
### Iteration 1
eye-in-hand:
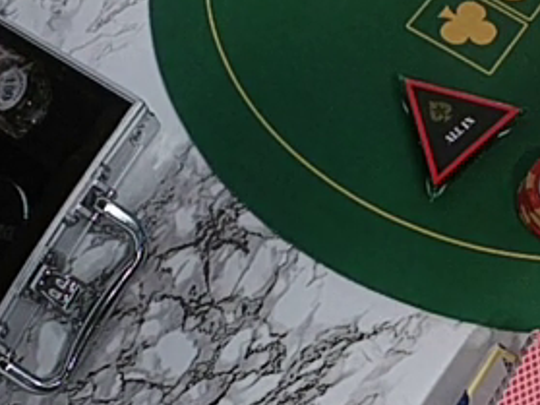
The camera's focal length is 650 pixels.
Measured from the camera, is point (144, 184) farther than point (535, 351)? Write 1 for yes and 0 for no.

1

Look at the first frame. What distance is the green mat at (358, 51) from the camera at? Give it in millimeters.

Roughly 351 mm.


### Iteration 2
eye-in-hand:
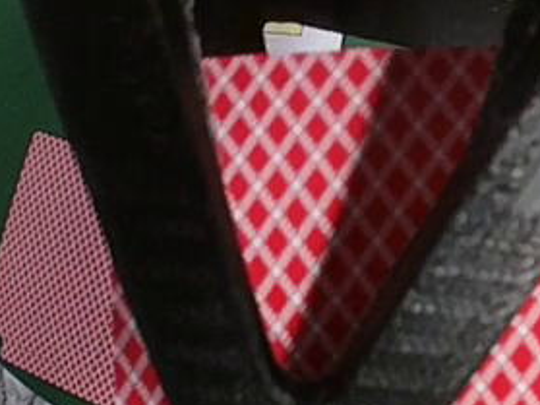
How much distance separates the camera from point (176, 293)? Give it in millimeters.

Roughly 50 mm.

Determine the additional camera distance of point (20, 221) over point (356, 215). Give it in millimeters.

Roughly 212 mm.

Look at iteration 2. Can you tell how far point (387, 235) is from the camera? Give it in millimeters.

Roughly 59 mm.

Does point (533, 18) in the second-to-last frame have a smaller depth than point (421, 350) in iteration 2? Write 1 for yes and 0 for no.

0

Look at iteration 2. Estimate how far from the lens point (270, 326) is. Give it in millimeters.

Roughly 61 mm.

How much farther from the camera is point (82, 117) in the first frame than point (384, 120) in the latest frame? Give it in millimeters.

284 mm.

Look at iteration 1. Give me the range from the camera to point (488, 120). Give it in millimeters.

Roughly 314 mm.

